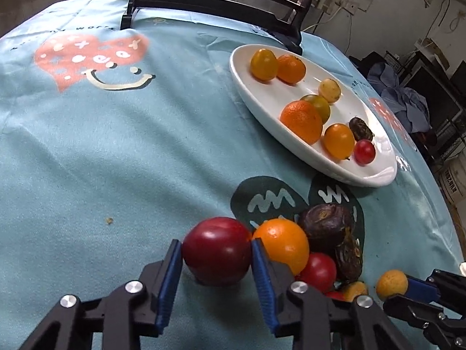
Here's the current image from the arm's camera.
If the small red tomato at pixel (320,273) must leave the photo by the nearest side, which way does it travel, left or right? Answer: right
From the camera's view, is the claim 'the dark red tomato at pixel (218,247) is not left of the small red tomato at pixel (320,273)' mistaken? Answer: yes
